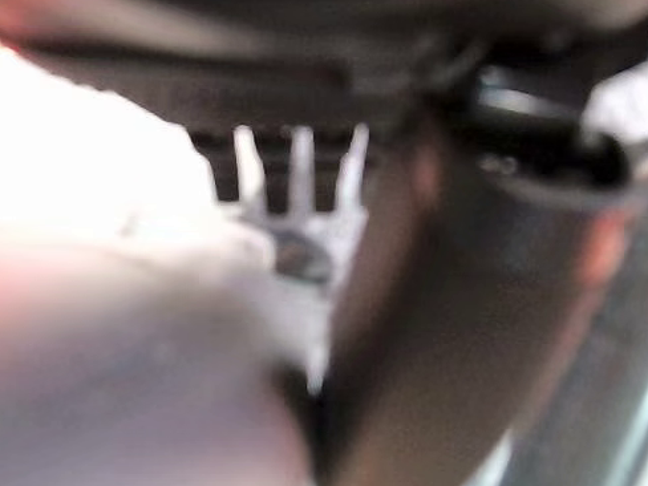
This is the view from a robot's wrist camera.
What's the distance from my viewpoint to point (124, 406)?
approximately 5.9 centimetres
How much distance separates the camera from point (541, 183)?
approximately 5.0 centimetres
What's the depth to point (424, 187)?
approximately 5.2 centimetres
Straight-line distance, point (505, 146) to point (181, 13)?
approximately 4.3 centimetres
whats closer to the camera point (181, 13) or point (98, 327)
point (181, 13)
